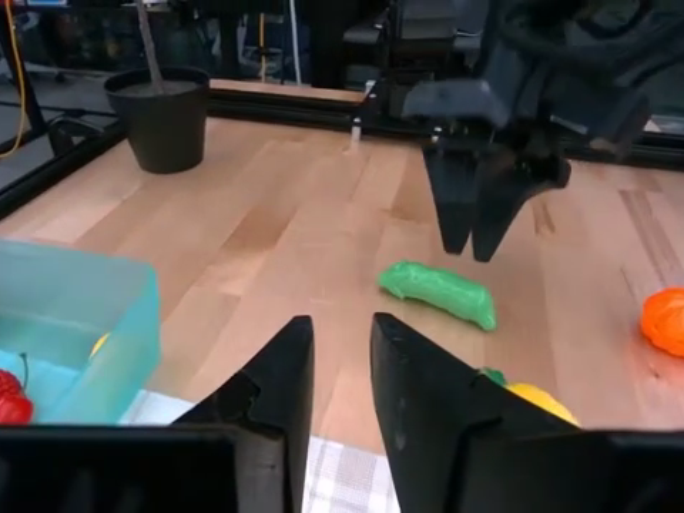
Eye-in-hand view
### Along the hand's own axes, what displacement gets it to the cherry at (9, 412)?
17.0 centimeters left, 11.4 centimeters down, 11.8 centimeters forward.

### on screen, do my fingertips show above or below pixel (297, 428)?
Above.

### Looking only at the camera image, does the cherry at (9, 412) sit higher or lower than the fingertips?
Lower.

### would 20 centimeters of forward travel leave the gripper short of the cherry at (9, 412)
No.

